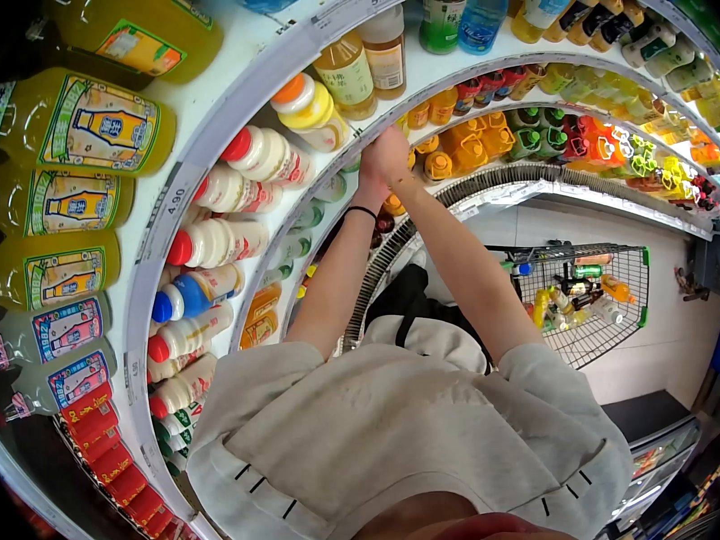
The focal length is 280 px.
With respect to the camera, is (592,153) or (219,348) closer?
(219,348)

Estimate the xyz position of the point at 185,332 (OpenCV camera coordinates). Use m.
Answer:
(-0.270, 0.096, 0.359)

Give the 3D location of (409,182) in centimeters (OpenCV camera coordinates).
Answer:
(8.1, -14.6, 43.9)

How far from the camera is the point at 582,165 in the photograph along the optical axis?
33.30 inches

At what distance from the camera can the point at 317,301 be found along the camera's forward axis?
1.423ft

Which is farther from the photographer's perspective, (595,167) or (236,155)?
(595,167)

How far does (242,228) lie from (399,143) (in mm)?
303

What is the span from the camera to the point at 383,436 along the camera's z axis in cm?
21.0

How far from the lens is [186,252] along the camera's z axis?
0.900ft

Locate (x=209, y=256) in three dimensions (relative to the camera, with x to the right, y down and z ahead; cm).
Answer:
(-18.9, -1.6, 31.3)

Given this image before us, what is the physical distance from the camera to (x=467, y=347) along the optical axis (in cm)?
53.2

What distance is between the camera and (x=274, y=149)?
29.0cm

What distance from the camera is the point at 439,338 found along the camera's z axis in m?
0.563

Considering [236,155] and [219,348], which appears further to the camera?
[219,348]

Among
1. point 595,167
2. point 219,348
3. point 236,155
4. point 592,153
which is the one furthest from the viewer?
point 595,167

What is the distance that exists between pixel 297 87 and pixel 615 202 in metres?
1.507

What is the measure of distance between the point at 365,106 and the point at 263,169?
0.184 metres

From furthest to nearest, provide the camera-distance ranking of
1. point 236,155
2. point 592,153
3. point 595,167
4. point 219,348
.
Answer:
point 595,167
point 592,153
point 219,348
point 236,155

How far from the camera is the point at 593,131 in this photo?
67.1 cm

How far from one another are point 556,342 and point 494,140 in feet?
2.898

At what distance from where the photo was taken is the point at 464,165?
813 millimetres

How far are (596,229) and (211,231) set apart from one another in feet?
6.465

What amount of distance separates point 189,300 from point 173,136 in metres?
0.245
